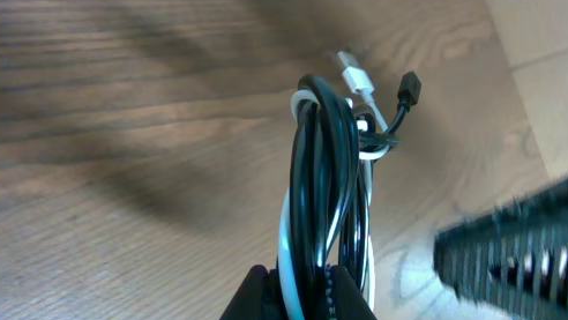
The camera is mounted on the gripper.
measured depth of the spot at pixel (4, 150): 21cm
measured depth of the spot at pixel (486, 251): 11cm
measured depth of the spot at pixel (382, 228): 39cm
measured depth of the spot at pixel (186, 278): 25cm
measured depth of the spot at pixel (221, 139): 29cm
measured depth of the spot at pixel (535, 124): 75cm
